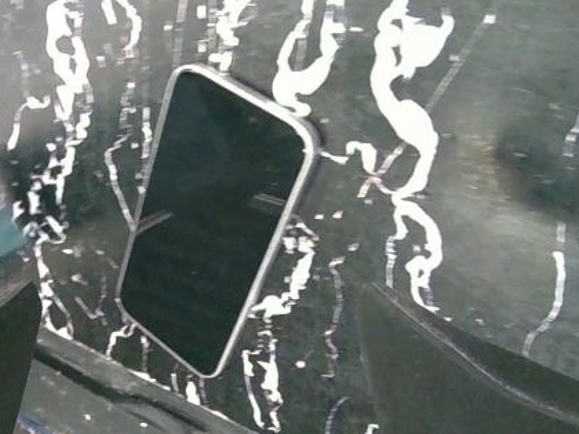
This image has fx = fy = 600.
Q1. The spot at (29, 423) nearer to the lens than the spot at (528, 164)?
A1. No

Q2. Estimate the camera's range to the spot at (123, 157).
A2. Roughly 28.9 centimetres

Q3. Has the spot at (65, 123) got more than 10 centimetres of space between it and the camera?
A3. Yes

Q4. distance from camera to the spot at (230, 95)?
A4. Roughly 23.9 centimetres

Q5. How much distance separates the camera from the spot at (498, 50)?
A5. Roughly 19.9 centimetres

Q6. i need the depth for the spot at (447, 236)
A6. Roughly 22.7 centimetres

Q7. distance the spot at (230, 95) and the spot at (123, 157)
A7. Roughly 8.0 centimetres

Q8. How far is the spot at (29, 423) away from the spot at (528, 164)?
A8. Roughly 38.5 centimetres

